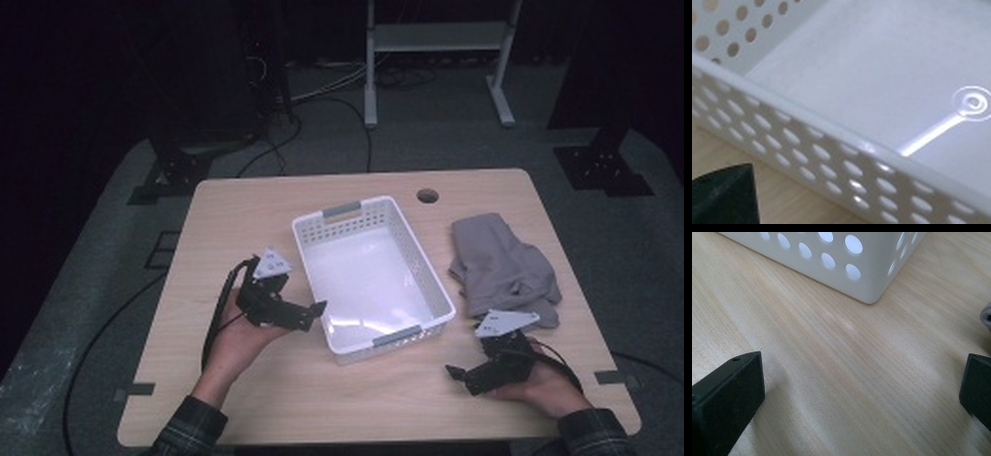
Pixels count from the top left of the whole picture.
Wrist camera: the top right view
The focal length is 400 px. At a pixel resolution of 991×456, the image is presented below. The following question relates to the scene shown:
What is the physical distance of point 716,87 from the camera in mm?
166

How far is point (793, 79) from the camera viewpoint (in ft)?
0.866

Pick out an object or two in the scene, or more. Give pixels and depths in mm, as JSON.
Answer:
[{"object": "wall", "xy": [968, 197], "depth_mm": 111}]

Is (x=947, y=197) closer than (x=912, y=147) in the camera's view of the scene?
Yes

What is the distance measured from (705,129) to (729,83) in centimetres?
9.6

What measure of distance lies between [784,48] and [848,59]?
45 millimetres

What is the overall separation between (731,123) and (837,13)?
0.453ft

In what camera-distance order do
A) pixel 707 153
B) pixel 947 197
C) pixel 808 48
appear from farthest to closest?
pixel 808 48 > pixel 707 153 > pixel 947 197

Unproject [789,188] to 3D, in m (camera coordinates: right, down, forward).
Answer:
(-0.026, 0.040, 0.214)

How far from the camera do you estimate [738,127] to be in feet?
0.647

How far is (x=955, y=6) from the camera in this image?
0.971ft

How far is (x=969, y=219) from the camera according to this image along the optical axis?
12.0 centimetres

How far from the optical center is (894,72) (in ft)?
0.851

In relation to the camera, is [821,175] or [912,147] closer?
[821,175]

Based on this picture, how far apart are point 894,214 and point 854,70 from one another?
12.4cm

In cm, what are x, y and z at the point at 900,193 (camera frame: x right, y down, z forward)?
(2.1, 2.9, 14.1)

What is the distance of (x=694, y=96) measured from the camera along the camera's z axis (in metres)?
0.198

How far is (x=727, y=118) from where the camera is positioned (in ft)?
0.643
